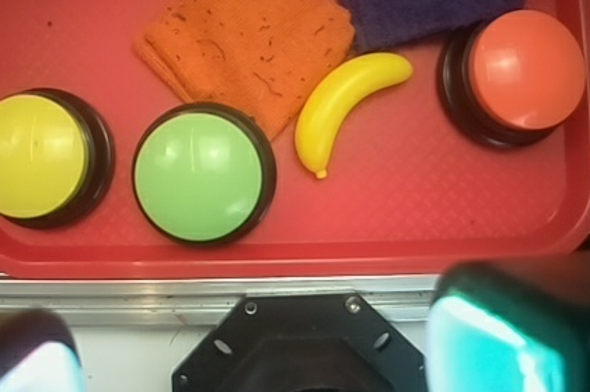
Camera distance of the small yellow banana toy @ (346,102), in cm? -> 27.2 centimeters.
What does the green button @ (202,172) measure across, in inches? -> 3.1 inches.
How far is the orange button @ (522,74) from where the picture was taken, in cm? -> 25.8 centimeters.
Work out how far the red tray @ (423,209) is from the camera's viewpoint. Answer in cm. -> 28.9 centimeters.
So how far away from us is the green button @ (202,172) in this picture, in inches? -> 10.0 inches.
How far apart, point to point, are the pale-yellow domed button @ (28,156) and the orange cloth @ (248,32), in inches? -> 5.7 inches.
